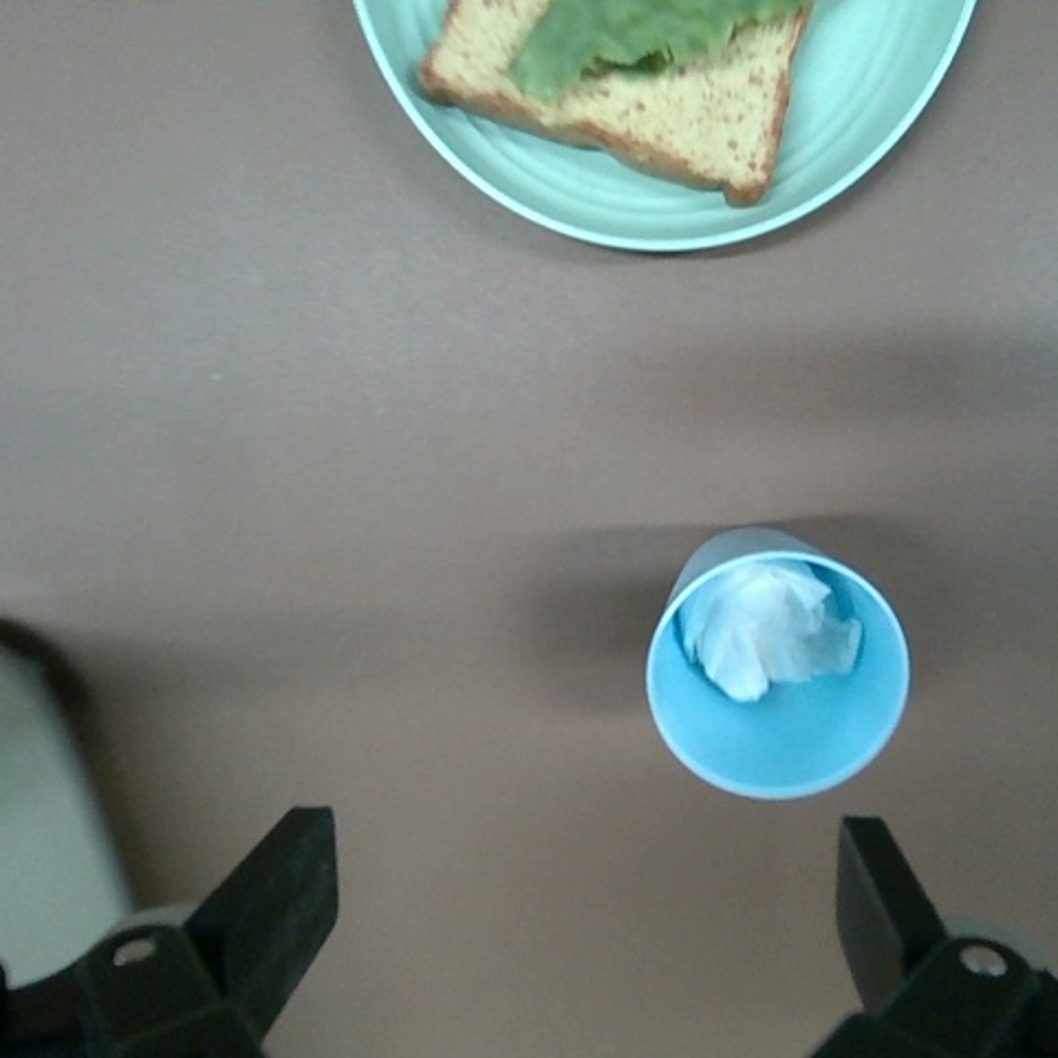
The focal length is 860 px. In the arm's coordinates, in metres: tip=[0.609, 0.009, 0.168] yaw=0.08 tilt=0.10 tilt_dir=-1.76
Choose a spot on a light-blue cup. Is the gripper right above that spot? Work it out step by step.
Light-blue cup: at (794, 743)
Where the gripper would land: (627, 615)
Gap right in the picture ≈ 0.057 m
Gap up in the picture ≈ -0.030 m
Picture right, in the arm's axes = (cos(yaw), sin(yaw)) = (cos(0.08), sin(0.08)) = (0.997, 0.080)
Picture up, in the arm's axes = (-sin(yaw), cos(yaw)) = (-0.080, 0.997)
Move = gap right × picture right + gap up × picture up = 0.057 × (0.997, 0.080) + (-0.030) × (-0.080, 0.997) = (0.059, -0.025) m
Goal = tip + move = (0.609, 0.009) + (0.059, -0.025) = (0.668, -0.016) m
Distance to move = √(0.059² + (-0.025)²) = 0.064 m
Lined up (within 0.02 m)? 0.064 ≥ 0.02, so no
